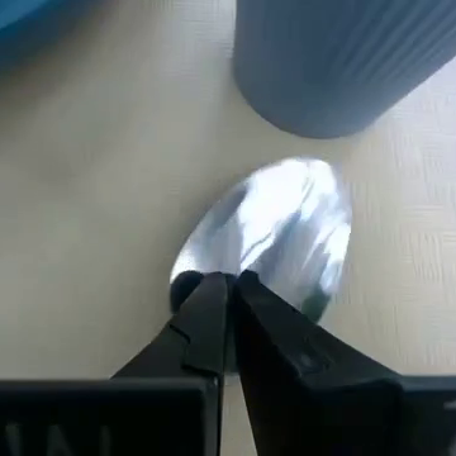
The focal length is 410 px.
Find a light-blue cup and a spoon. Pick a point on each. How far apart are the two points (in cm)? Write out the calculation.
Light-blue cup: pixel (333, 56), depth ≈ 9.0 cm
Spoon: pixel (271, 232), depth ≈ 11.0 cm
Offset across the image ≈ 4.0 cm
Depth offset = 11.0 - 9.0 = 2.0 cm
Distance = √(offset across the image² + depth offset²) = √(4.0² + 2.0²) = 4.5 cm
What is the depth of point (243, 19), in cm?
10.7
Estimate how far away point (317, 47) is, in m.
0.090
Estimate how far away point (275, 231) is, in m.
0.110
